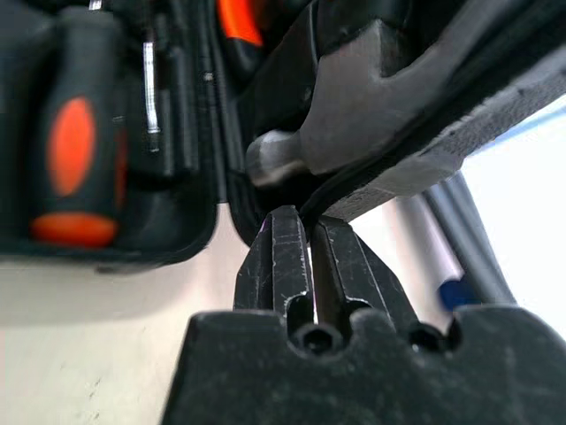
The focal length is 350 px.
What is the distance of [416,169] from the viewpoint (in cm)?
8.7

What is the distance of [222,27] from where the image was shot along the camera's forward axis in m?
0.172

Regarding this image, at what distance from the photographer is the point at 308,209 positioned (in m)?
0.104

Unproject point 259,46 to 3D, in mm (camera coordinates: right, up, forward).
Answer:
(-10, 76, 166)

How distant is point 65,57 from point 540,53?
140mm

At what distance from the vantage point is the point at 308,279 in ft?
0.227

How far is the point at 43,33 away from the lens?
126 mm

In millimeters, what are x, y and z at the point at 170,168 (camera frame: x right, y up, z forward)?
(-44, 15, 140)

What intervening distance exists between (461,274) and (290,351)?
37.8 cm

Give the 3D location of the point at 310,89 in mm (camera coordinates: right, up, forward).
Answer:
(9, 34, 102)

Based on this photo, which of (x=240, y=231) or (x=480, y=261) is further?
(x=480, y=261)

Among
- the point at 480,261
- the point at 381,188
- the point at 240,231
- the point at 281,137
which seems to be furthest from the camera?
the point at 480,261

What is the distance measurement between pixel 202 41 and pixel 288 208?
0.115 m

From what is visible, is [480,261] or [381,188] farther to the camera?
[480,261]

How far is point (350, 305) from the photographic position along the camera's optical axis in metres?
0.066

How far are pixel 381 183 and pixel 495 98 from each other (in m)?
0.031

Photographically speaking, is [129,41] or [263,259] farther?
[129,41]

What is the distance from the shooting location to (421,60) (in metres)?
0.079

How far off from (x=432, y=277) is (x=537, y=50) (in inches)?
14.95

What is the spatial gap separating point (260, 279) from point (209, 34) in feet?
0.477

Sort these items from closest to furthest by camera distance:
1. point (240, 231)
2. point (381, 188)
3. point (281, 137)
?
1. point (381, 188)
2. point (281, 137)
3. point (240, 231)

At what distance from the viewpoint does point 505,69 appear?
0.065m

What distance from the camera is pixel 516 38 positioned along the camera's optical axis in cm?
6.4
